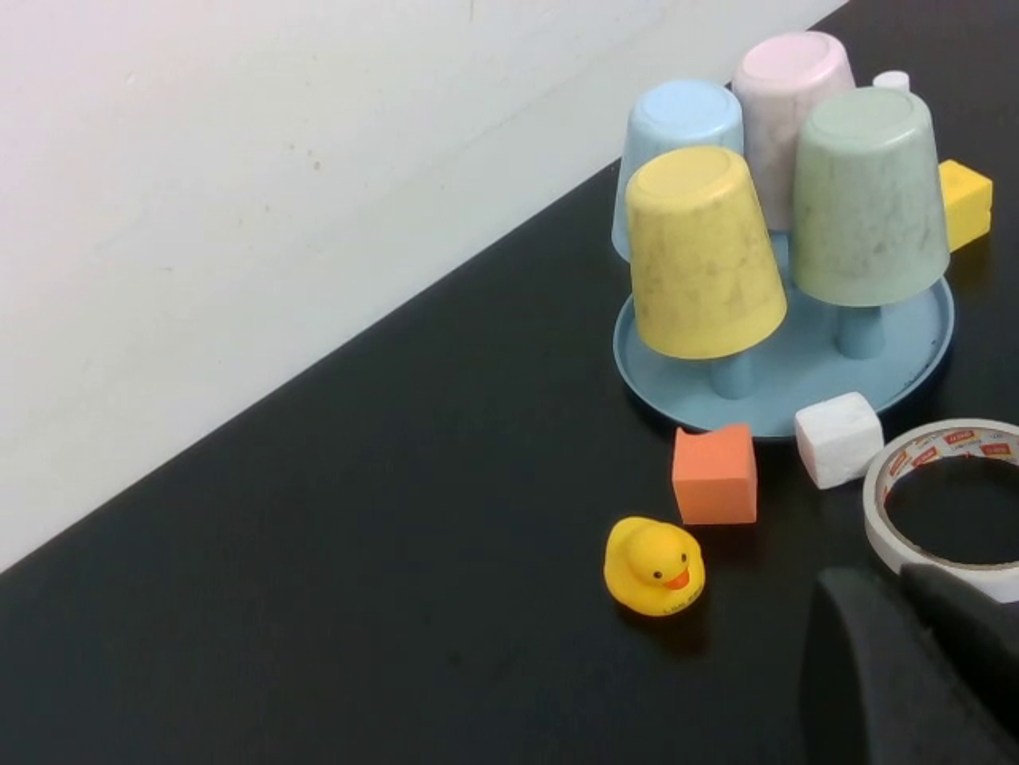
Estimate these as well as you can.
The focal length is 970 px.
- What gripper opening do I need for the yellow cup? A rough figure will do. Tell me briefly.
- Width-wise, the yellow cup comes in at 3 inches.
- If you measured the yellow cup with a tape, what would you get along its longest side? A rough figure will do. Answer in a sentence.
- A ruler laid along the yellow cup would read about 4 inches.
- What gripper opening do I need for the yellow duck? A rough figure will do. Answer in a sentence.
- The width across the yellow duck works out to 2 inches.
- Estimate, in the real 3D scene, the distance from the yellow cup seen at (709, 295) to the yellow duck seen at (656, 577). A rough figure will do. Answer in a sentence.
- The distance of the yellow cup seen at (709, 295) from the yellow duck seen at (656, 577) is about 6 inches.
